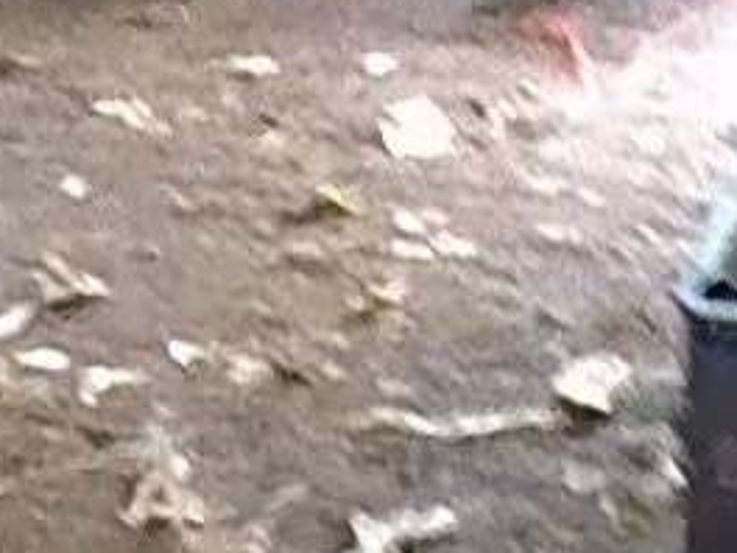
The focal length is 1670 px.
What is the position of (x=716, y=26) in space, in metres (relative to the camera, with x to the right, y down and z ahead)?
(0.347, -0.248, 1.673)

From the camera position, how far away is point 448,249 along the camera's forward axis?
50.81 inches

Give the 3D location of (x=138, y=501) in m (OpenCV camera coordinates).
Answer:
(-0.134, 0.131, 0.971)

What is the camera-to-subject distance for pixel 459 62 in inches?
64.03

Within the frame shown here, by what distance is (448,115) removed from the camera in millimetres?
1610

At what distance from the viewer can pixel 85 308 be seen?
4.058 ft

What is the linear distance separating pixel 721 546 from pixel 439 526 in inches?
9.12

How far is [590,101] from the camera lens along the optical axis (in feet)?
5.180

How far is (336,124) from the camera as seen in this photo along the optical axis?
1591 millimetres

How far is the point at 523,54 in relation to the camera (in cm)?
162.4

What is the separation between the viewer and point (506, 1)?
173.9 centimetres

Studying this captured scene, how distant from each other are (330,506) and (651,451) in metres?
0.193

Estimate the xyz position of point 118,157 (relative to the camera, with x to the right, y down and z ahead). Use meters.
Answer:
(-0.234, -0.110, 1.595)

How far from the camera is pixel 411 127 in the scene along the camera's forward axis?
1589 millimetres
